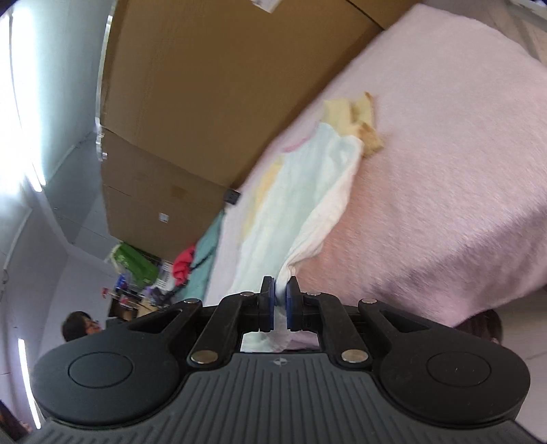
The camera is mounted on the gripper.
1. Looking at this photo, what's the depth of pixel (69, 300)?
Depth: 239.9 cm.
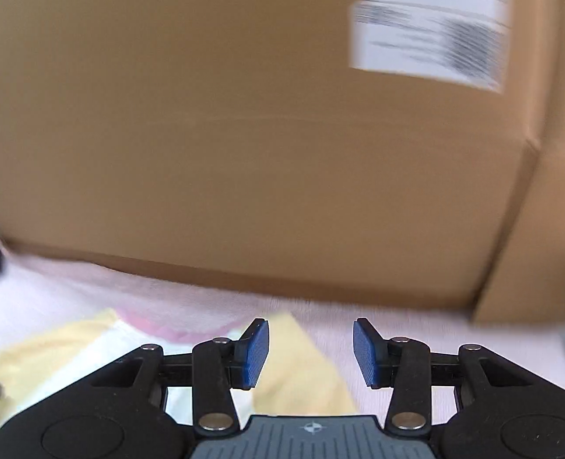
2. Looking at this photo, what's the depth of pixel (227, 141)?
Depth: 23.4 cm.
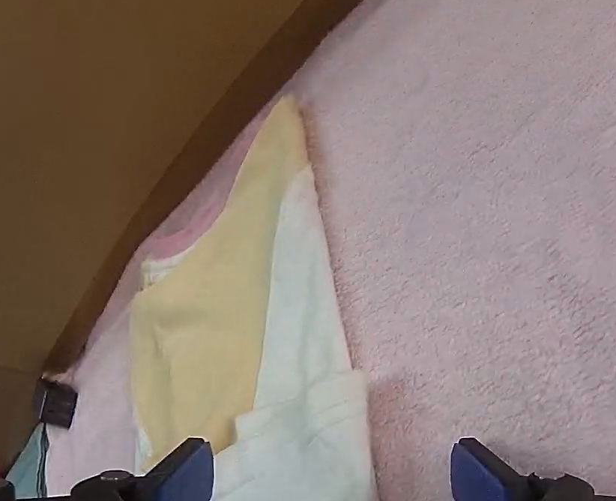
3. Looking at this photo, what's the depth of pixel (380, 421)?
Depth: 19.3 cm.
